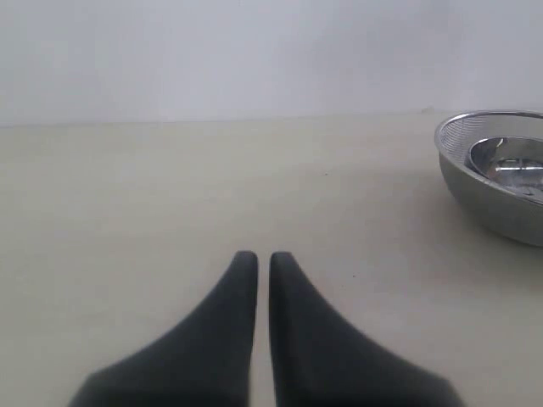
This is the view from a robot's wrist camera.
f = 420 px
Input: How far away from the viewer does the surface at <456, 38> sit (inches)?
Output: 26.4
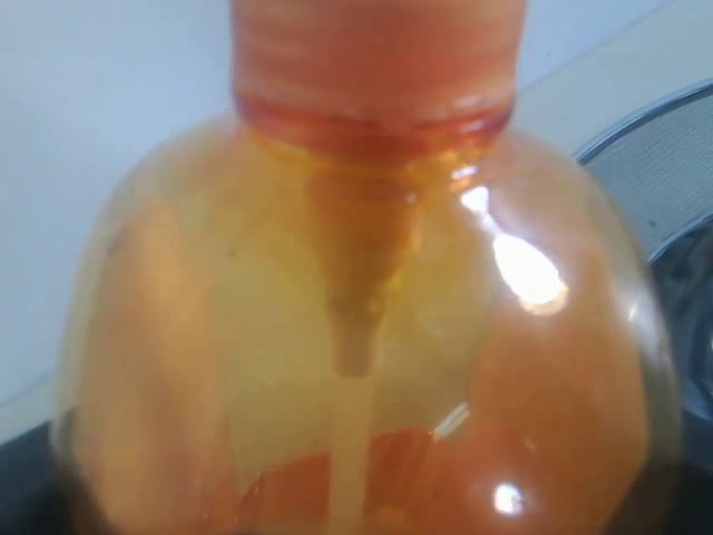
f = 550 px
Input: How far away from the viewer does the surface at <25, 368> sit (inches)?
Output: 16.7
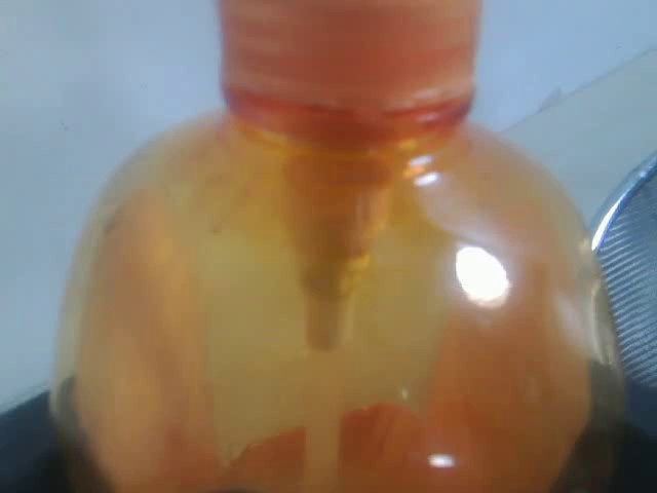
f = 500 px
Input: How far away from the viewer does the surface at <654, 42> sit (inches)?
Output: 15.3
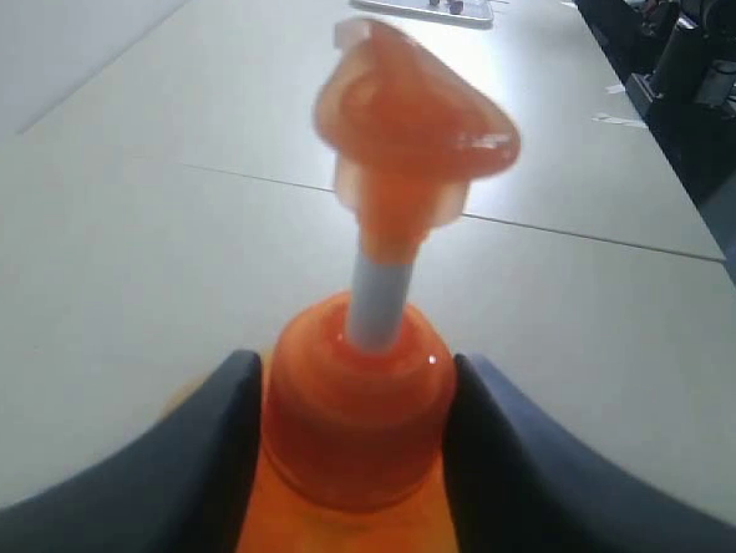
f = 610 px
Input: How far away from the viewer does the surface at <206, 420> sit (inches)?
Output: 3.7
